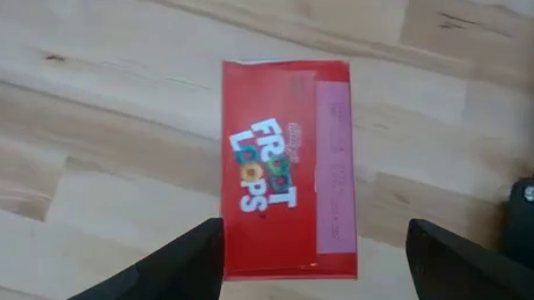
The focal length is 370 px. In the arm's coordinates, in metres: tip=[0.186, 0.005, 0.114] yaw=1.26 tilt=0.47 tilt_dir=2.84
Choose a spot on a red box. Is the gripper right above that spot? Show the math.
Red box: pixel (287, 162)
Going straight down, the gripper lands at: (318, 235)
Error right in the image ≈ -0.009 m
Error up in the image ≈ 0.022 m
Image right, in the arm's axes = (cos(yaw), sin(yaw)) = (cos(1.26), sin(1.26)) = (0.306, 0.952)
Image up, in the arm's axes = (-sin(yaw), cos(yaw)) = (-0.952, 0.306)
Move = error right · image right + error up · image up = -0.009 · (0.306, 0.952) + 0.022 · (-0.952, 0.306) = (-0.024, -0.002) m
Goal = tip + move = (0.186, 0.005) + (-0.024, -0.002) = (0.162, 0.003) m
Distance to move = √((-0.024)² + (-0.002)²) = 0.024 m
Lined up (within 0.02 m)? 0.024 ≥ 0.02, so no
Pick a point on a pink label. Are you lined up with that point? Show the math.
Pink label: pixel (334, 165)
Going straight down, the gripper lands at: (318, 235)
Error right in the image ≈ 0.005 m
Error up in the image ≈ 0.021 m
Image right, in the arm's axes = (cos(yaw), sin(yaw)) = (cos(1.26), sin(1.26)) = (0.306, 0.952)
Image up, in the arm's axes = (-sin(yaw), cos(yaw)) = (-0.952, 0.306)
Move = error right · image right + error up · image up = 0.005 · (0.306, 0.952) + 0.021 · (-0.952, 0.306) = (-0.018, 0.011) m
Goal = tip + move = (0.186, 0.005) + (-0.018, 0.011) = (0.168, 0.016) m
Distance to move = √((-0.018)² + 0.011²) = 0.021 m
Lined up (within 0.02 m)? 0.021 ≥ 0.02, so no
